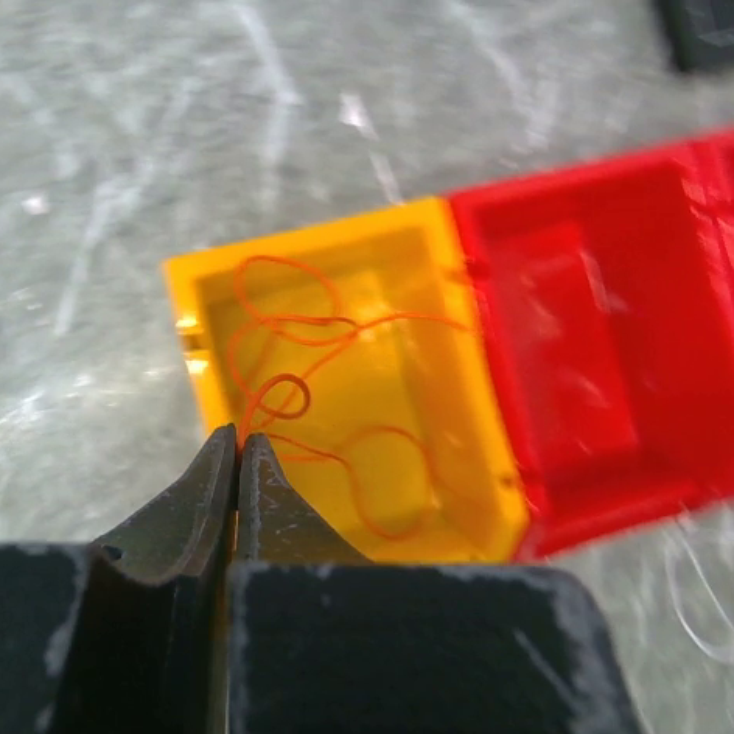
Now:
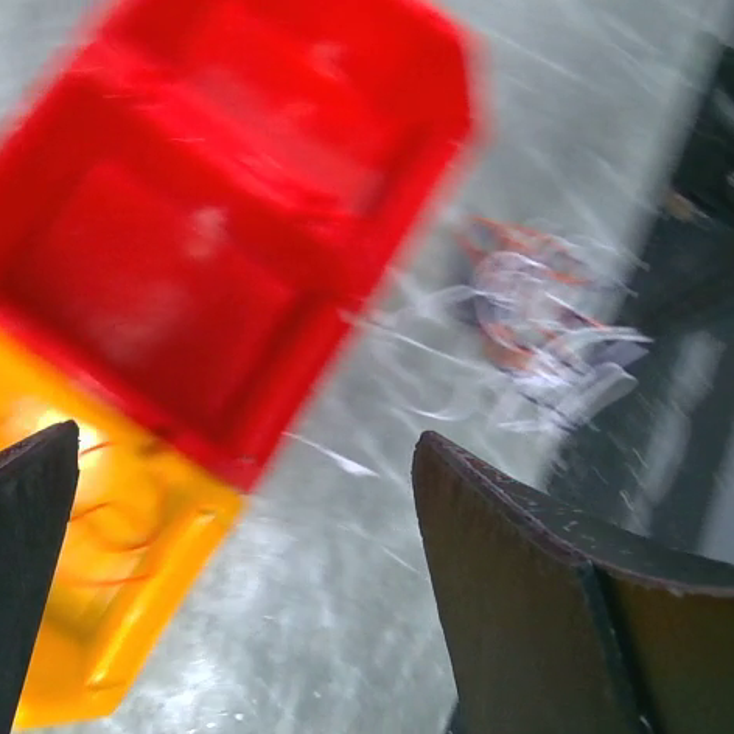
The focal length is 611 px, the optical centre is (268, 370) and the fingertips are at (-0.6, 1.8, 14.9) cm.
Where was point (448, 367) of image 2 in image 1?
[705, 605]
